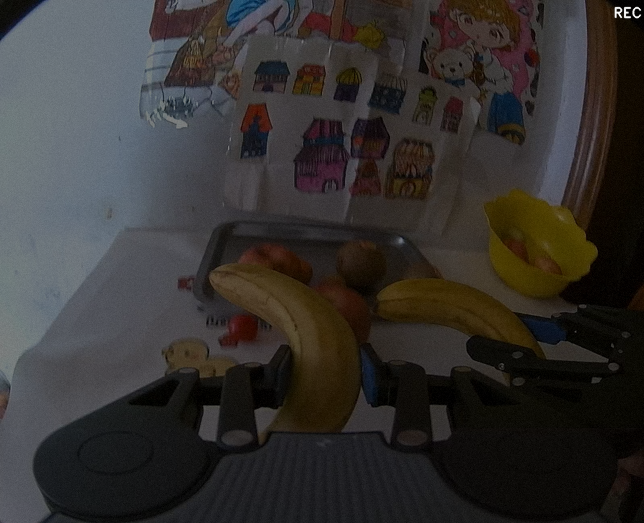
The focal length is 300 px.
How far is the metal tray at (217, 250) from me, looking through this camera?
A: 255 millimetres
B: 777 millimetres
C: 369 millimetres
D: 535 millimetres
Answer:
C
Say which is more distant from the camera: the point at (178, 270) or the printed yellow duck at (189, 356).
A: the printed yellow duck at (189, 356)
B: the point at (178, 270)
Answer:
B
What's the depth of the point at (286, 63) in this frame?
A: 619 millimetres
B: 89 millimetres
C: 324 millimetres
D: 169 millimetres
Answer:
C
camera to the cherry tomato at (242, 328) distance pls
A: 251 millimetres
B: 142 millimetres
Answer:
A
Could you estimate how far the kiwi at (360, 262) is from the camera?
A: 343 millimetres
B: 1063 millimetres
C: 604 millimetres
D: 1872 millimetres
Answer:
A
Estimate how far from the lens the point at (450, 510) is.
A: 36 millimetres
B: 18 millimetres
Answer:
A
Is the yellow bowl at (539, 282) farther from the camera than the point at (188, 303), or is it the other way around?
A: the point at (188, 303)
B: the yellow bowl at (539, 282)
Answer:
B
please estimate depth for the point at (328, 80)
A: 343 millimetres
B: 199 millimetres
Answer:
A
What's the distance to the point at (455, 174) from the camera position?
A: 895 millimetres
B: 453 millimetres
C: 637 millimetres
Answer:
B
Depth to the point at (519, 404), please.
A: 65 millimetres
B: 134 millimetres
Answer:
A
